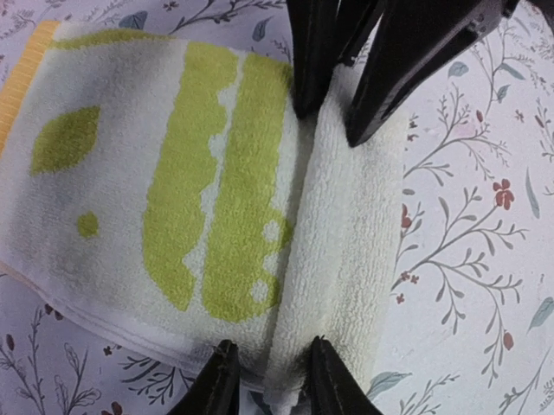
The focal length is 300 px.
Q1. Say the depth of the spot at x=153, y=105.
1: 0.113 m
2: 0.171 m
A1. 1

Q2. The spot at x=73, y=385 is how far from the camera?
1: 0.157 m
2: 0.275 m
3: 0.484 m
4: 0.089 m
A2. 4

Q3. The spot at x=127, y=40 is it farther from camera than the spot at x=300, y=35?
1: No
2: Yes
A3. 2

